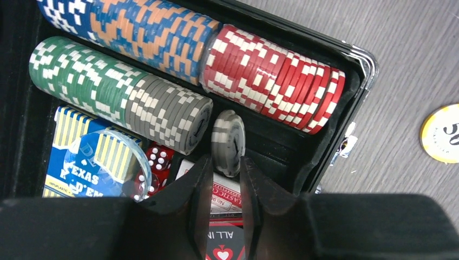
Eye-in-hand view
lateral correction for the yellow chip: Right.
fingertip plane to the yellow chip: 18 millimetres.
